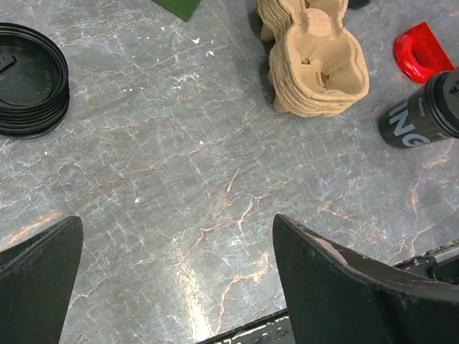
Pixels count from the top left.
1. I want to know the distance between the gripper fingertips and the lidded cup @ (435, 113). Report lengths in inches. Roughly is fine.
16
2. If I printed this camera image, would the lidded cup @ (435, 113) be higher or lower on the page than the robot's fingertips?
higher
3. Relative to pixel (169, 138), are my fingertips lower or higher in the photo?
lower
